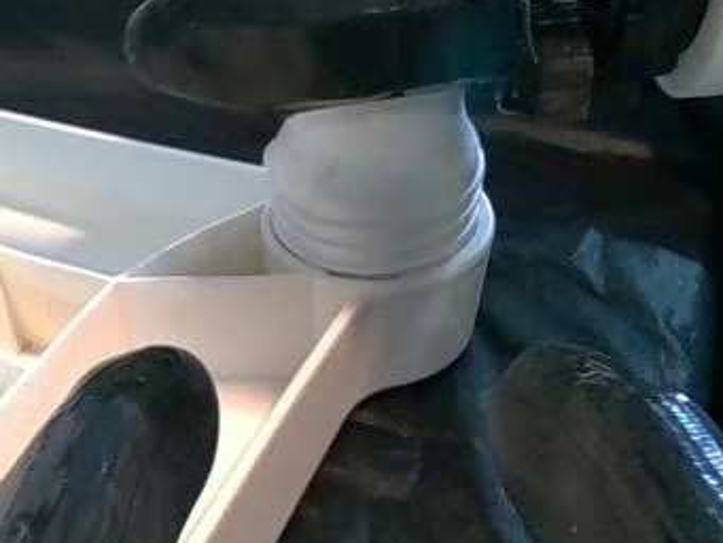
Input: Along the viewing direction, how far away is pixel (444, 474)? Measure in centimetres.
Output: roughly 18.3 cm
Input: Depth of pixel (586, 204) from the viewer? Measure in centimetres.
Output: roughly 26.2 cm
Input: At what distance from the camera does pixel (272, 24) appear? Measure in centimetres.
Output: roughly 14.7 cm
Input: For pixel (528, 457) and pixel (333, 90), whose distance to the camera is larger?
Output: pixel (333, 90)
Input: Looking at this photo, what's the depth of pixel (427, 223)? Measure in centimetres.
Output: roughly 18.8 cm
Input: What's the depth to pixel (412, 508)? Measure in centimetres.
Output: roughly 17.6 cm
